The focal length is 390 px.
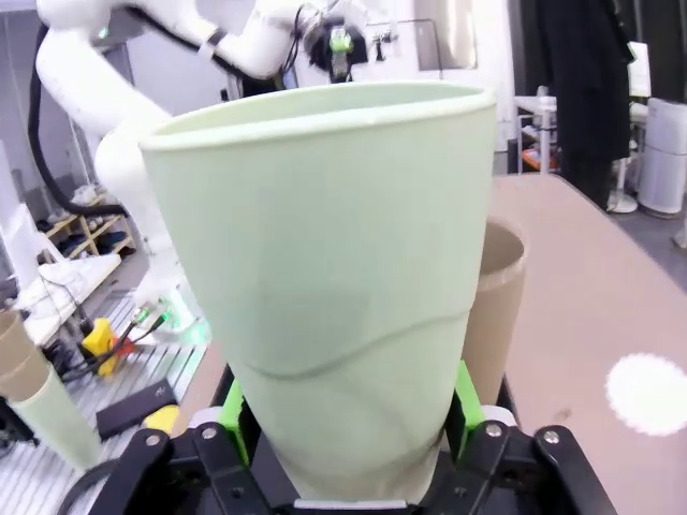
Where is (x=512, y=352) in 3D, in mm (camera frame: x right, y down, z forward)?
(159, 82, 349)

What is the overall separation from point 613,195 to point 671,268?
2.903 feet

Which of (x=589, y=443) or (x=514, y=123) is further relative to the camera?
(x=514, y=123)

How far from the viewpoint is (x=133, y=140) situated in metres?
0.52

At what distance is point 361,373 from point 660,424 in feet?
1.06

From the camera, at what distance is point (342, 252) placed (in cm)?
6.2

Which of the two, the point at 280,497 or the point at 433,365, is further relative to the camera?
the point at 280,497

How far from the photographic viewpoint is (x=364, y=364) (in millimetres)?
79

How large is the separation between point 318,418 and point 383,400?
0.02 metres

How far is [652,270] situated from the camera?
1.348 feet

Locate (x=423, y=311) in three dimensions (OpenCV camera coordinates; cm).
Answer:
(1.5, 0.9, 7.6)

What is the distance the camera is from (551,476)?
0.263ft

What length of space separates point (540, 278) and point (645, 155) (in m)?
2.69

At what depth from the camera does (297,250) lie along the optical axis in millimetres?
62

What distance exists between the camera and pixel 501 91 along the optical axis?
3.50 metres

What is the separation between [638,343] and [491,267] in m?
0.23

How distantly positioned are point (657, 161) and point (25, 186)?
4806 millimetres

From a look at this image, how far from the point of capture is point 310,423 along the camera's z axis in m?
0.09

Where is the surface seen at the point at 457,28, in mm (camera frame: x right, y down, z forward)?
(1063, -2341, 3203)

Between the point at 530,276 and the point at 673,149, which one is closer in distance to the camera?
the point at 530,276

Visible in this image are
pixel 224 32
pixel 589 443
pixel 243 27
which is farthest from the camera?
pixel 243 27

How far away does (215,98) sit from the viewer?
3537mm

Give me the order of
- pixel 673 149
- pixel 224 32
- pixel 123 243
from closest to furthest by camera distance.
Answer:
pixel 224 32, pixel 673 149, pixel 123 243
